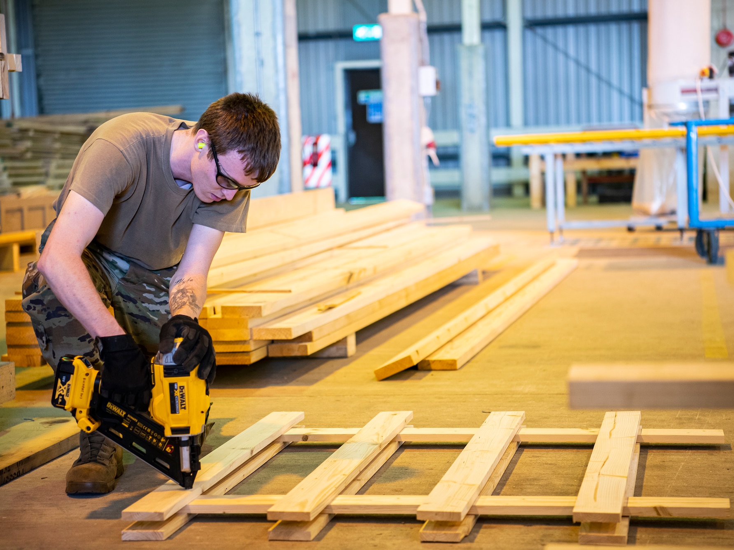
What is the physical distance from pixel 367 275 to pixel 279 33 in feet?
10.0

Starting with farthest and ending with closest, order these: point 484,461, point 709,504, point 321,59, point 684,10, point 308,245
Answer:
point 321,59 → point 684,10 → point 308,245 → point 484,461 → point 709,504

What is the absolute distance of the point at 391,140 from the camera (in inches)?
406

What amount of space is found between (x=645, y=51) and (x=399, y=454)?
1578cm

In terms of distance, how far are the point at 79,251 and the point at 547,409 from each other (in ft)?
6.23

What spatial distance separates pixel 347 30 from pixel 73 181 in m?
16.1

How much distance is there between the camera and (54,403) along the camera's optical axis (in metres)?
2.20

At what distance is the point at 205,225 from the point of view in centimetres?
262

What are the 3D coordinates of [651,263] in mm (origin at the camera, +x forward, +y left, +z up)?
(7209, -2644, 104)

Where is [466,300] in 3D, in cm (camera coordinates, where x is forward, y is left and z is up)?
(587, -75, -19)

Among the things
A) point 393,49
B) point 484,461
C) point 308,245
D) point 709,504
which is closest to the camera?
point 709,504

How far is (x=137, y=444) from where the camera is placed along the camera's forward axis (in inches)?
89.3

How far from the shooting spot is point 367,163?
17.9 m

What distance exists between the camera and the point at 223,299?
12.4ft

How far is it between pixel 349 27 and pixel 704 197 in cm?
837

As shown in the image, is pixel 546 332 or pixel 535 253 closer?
pixel 546 332

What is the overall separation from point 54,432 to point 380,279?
2565 mm

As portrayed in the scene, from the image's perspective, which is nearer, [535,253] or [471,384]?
[471,384]

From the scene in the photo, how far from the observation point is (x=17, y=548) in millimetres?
2079

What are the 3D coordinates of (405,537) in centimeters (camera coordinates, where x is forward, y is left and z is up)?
(204, -10, -69)

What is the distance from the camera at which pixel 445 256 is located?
6.08 meters

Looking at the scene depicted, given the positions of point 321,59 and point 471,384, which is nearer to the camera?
point 471,384

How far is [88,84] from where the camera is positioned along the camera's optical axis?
16.2m
